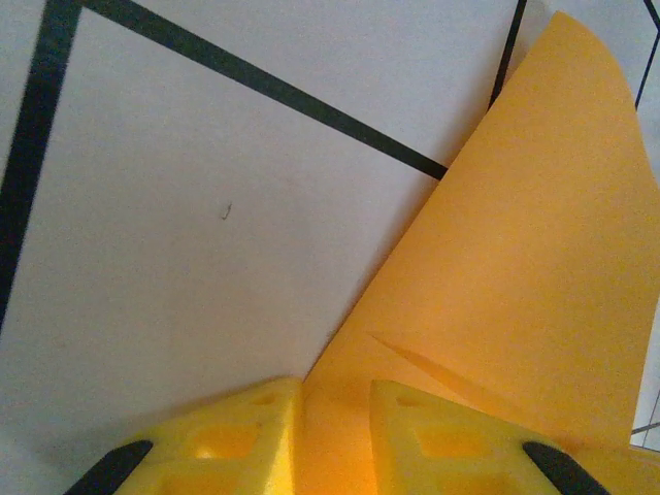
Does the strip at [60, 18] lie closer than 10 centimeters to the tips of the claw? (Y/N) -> Y.
